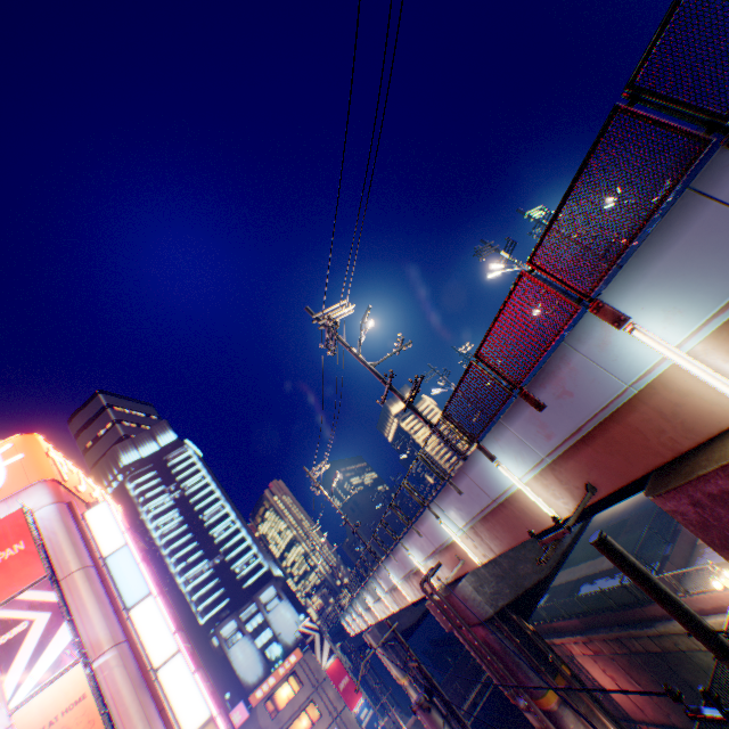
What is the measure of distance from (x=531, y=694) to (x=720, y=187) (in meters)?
16.2

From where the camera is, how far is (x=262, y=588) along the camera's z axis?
213ft

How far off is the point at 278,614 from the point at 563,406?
72425 mm

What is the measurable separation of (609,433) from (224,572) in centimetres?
7529

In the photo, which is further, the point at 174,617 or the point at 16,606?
the point at 174,617

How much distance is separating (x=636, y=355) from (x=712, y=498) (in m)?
2.23

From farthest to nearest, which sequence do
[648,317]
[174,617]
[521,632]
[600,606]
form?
[174,617] → [600,606] → [521,632] → [648,317]

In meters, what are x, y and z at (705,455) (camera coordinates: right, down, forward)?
(5.12, 1.36, 5.47)

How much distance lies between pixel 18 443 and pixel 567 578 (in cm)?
4364

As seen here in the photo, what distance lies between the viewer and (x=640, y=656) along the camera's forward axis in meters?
21.0

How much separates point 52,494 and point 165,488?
191 ft

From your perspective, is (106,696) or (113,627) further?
(113,627)

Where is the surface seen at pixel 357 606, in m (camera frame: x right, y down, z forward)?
(-0.67, 22.02, 33.16)

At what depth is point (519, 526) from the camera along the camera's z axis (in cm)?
1015

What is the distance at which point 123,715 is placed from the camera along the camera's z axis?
16.5 metres

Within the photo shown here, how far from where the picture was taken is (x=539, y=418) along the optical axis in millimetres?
7859

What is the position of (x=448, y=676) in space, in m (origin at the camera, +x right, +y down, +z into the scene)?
(8.76, 32.58, 38.12)

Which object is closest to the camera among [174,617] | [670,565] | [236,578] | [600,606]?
[670,565]

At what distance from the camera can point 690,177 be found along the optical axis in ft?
111

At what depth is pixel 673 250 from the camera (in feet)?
16.0

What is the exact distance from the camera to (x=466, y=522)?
1210cm

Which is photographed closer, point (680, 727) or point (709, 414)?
point (709, 414)

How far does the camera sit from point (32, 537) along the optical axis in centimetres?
1948
